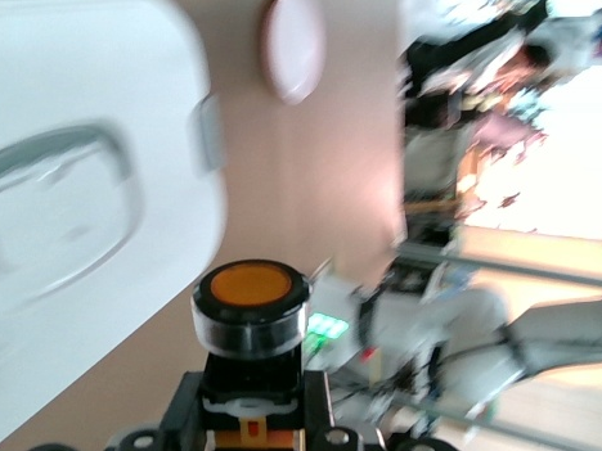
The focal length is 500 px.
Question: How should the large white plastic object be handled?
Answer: Grasp it securely by its edge and move it slowly, keeping it clear of nearby equipment.

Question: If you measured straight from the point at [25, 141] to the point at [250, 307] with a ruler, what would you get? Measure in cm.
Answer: approximately 21.7 cm

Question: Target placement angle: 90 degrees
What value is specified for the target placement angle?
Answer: 90 degrees

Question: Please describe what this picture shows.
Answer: A tilted view of a brown surface shows a large white plastic object, a pinkish oval item, part of a gripper with an orange-topped round component, and a robot arm beside a cluttered, brightly lit background.

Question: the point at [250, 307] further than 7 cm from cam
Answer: yes

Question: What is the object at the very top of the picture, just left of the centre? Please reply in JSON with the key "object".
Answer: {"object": "a smooth, pale pinkish oval item"}

